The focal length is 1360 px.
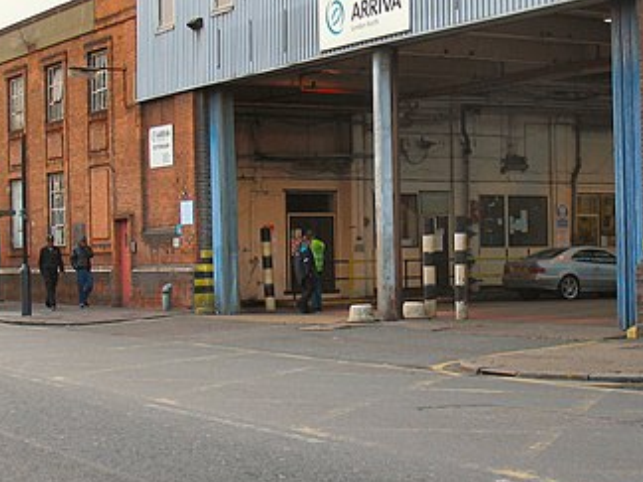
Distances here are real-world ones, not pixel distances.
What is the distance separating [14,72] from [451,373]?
28843 millimetres

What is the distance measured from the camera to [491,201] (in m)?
39.4

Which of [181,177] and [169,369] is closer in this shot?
[169,369]

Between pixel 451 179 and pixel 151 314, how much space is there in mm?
10451

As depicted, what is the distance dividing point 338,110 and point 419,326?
12.8m

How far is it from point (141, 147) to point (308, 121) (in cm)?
457

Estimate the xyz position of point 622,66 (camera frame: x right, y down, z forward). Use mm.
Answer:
(4594, -2668, 20633)

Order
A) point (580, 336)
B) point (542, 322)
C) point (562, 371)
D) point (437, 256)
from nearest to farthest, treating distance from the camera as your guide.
point (562, 371) < point (580, 336) < point (542, 322) < point (437, 256)

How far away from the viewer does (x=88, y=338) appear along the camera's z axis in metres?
25.2

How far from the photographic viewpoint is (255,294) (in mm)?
35909

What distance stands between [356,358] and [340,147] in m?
18.3

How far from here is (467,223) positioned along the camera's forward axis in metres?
38.5

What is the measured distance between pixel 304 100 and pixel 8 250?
530 inches

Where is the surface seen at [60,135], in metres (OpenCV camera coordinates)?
(-7.49, -3.02, 39.72)

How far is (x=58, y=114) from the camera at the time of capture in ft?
131

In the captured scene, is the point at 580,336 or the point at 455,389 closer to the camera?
the point at 455,389

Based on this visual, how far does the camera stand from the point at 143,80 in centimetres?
3441

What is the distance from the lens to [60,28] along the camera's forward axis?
39.4 metres

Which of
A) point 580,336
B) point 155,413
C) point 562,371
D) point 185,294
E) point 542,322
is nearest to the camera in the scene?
point 155,413

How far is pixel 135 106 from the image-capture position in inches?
1378

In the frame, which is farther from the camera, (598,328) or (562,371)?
(598,328)

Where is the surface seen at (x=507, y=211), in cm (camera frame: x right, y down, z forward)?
(544, -87, 3967)

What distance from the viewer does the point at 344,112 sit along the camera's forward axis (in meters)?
36.7
